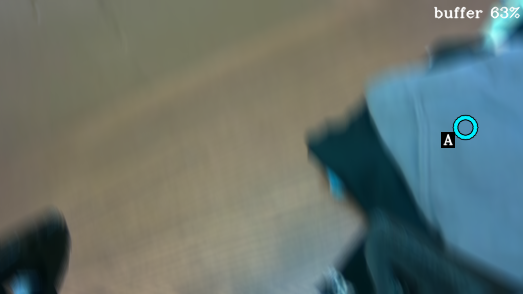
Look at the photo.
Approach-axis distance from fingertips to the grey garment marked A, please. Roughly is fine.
Around 145 mm.

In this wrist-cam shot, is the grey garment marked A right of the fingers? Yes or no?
Yes.

